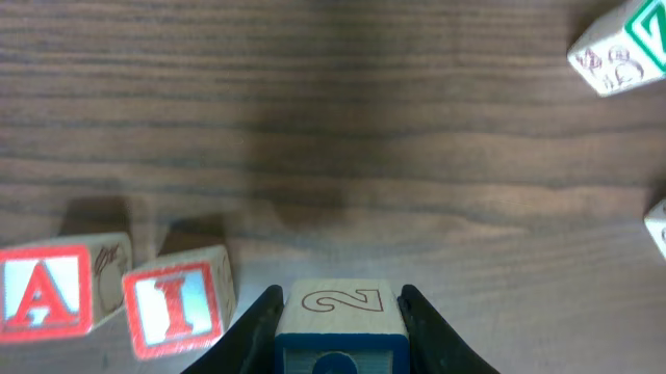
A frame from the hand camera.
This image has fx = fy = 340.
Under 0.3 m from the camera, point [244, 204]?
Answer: Yep
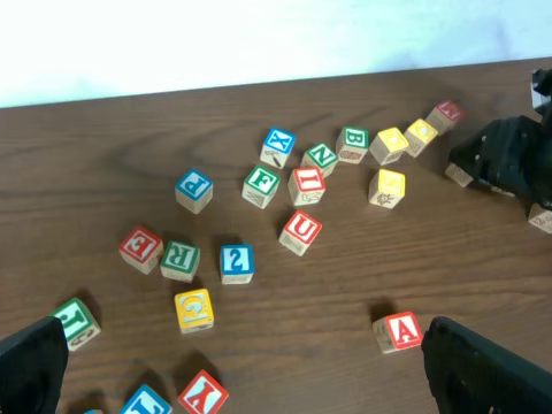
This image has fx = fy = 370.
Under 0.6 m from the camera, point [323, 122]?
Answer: Yep
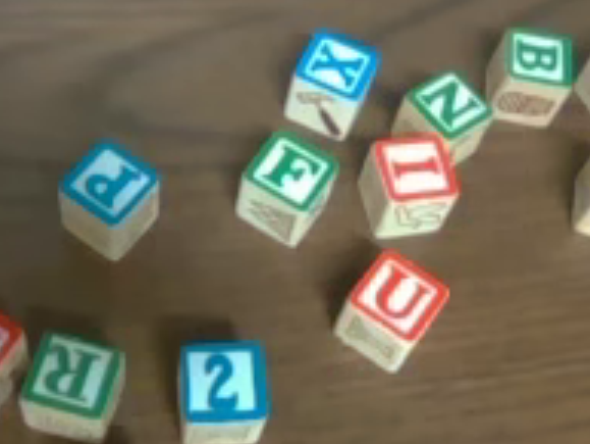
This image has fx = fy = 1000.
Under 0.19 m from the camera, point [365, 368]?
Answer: Nope
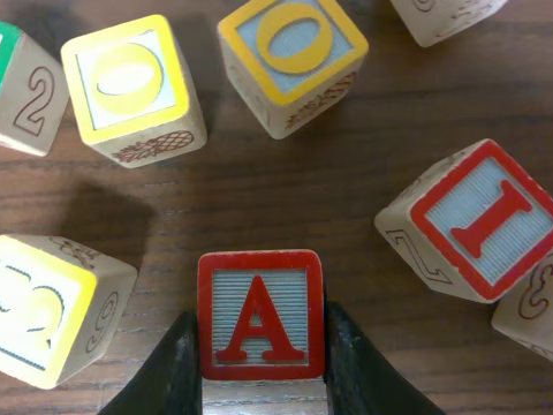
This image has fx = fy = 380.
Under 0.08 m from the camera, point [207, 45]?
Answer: Nope
